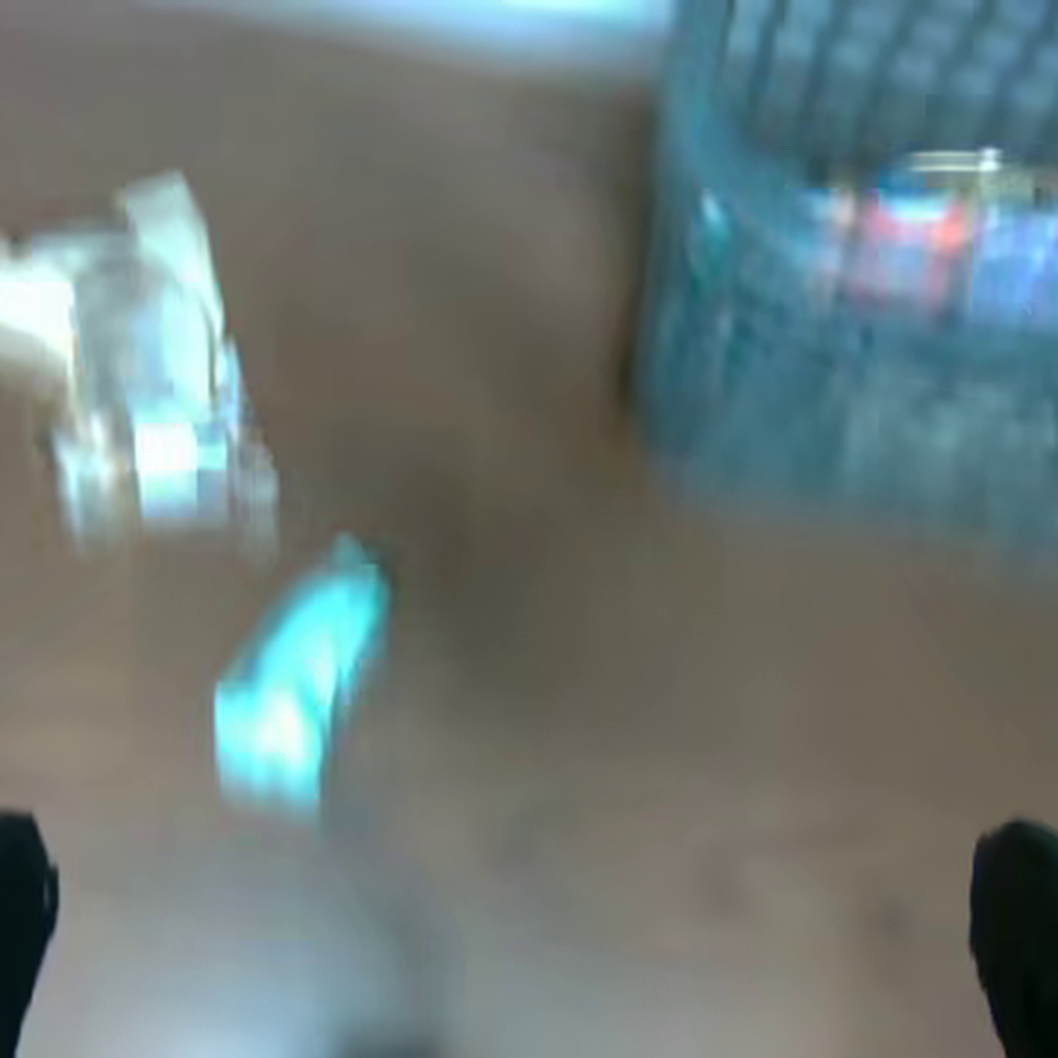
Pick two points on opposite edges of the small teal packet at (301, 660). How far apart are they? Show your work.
Physical size ≈ 15.5 cm
Edges: (247, 798), (350, 538)
Apparent size = √((350 − 247)² + (798 − 538)²) = 280 px
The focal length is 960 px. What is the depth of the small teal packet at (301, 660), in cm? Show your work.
Depth = focal length × physical size / apparent size = 960 × 15.5 / 280 = 53.1 cm
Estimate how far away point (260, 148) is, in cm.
66.9
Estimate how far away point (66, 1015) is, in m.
0.457
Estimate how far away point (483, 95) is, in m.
0.711
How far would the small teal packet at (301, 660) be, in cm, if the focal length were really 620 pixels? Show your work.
Depth = focal length × physical size / apparent size = 620 × 15.5 / 280 = 34.3 cm
